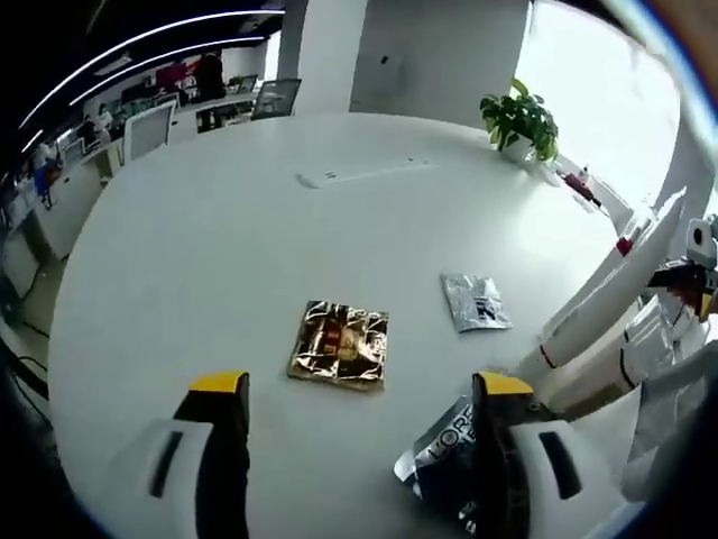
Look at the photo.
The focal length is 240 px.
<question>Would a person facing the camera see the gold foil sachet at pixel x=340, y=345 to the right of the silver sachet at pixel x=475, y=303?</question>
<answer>Yes</answer>
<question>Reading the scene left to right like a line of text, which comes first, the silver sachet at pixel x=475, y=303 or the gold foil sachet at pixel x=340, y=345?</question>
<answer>The gold foil sachet</answer>
